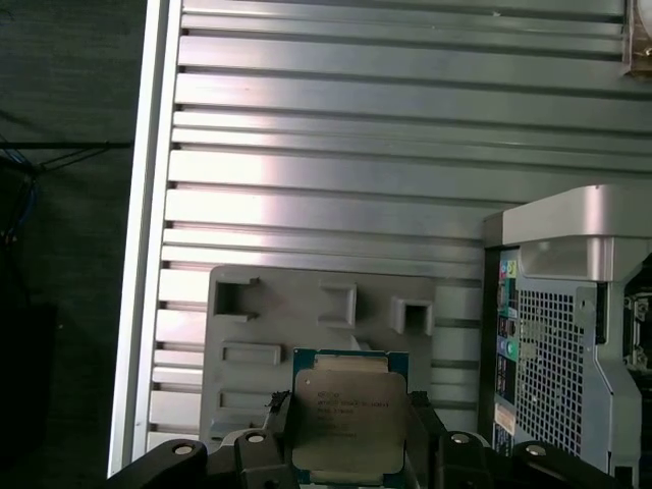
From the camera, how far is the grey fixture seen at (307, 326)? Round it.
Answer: About 0.39 m from the camera.
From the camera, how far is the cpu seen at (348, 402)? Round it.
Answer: About 0.15 m from the camera.
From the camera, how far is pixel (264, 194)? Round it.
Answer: About 0.40 m from the camera.
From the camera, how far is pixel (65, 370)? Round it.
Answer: About 1.23 m from the camera.
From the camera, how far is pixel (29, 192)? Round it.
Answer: About 1.18 m from the camera.
